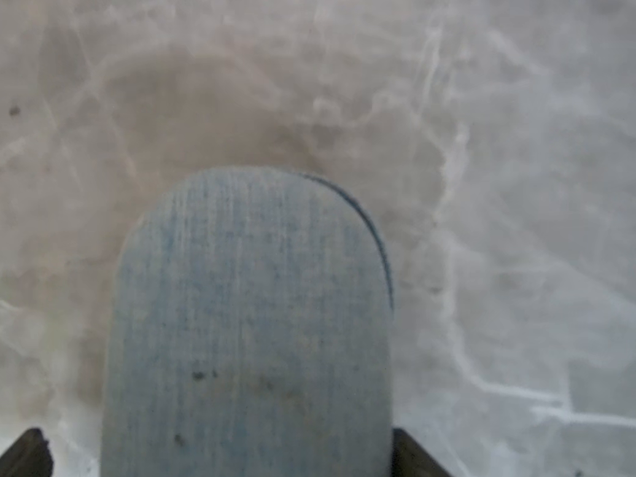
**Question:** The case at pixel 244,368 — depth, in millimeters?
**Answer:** ~77 mm

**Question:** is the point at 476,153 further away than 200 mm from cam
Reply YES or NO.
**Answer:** NO

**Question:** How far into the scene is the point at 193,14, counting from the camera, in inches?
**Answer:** ~3.8 in

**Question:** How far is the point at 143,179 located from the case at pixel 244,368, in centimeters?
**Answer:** ~5.2 cm

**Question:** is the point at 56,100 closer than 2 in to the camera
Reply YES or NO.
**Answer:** NO

